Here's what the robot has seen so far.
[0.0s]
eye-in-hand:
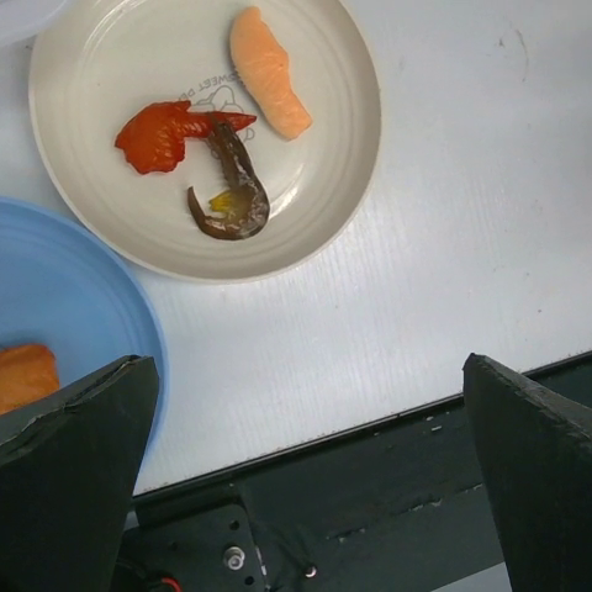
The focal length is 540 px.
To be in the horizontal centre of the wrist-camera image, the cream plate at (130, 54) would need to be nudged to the right.
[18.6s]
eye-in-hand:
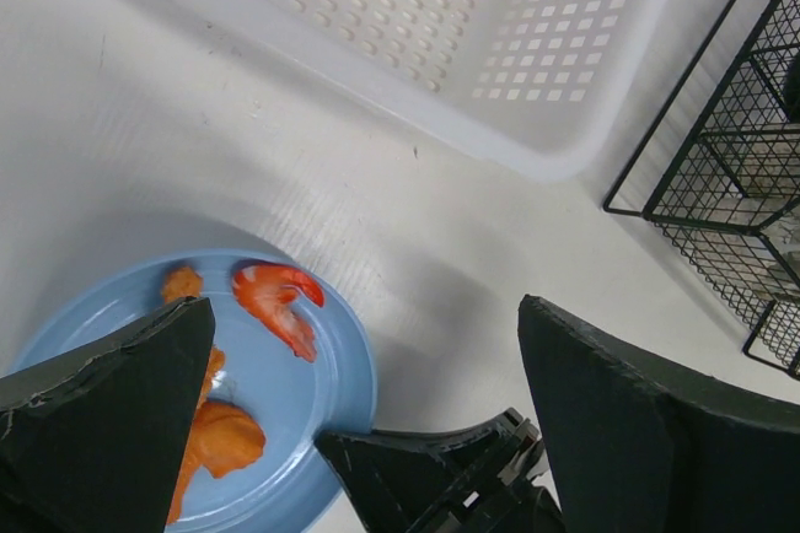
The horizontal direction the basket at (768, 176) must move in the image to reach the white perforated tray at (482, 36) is left.
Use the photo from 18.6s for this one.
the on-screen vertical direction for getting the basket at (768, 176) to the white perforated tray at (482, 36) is up
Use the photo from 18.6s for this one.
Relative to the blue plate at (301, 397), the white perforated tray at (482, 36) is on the right in the image.
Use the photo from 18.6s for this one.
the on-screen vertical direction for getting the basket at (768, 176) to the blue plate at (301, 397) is down
